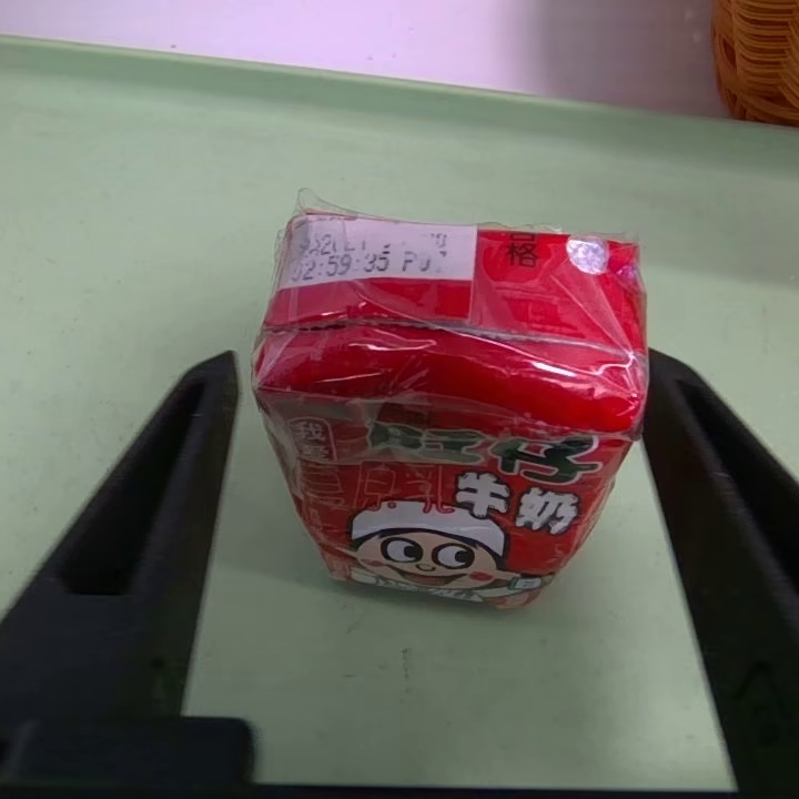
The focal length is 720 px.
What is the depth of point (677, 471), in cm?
10.3
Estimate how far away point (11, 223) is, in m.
0.21
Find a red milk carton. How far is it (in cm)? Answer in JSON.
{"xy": [455, 367], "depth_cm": 8.5}
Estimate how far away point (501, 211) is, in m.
0.20
